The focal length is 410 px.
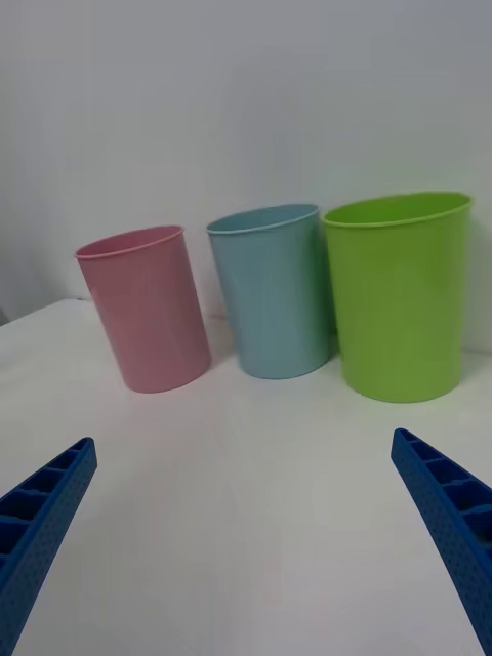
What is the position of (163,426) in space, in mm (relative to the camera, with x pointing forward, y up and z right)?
(541, -128, -105)

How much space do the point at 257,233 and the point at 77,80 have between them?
520 mm

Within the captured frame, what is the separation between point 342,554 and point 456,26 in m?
0.494

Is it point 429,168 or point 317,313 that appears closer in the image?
point 429,168

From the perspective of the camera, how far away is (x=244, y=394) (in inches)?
22.48

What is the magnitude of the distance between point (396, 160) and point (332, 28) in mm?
161

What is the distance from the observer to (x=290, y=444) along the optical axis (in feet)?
1.512

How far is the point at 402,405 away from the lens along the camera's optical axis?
1.562ft

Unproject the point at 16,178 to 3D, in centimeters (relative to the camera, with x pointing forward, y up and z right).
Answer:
(100.1, 38.3, -56.5)

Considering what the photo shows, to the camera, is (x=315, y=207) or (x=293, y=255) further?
(x=315, y=207)

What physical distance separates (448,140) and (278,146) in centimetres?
21.9

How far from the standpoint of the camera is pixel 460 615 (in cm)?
28.1

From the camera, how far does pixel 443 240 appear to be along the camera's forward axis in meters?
0.381

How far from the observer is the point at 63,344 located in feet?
2.813

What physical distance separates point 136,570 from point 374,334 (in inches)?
13.13

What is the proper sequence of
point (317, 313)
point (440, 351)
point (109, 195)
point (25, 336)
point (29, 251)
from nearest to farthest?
point (440, 351)
point (317, 313)
point (109, 195)
point (25, 336)
point (29, 251)

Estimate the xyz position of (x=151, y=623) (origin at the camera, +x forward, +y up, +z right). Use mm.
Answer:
(318, -234, -72)

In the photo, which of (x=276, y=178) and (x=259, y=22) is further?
(x=276, y=178)

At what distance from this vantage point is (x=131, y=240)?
67.5 centimetres

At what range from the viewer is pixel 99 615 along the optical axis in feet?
1.088

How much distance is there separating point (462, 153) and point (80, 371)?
0.670 metres

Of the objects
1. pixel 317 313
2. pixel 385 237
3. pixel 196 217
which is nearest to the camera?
pixel 385 237

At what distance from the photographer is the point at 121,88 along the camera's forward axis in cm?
66.4
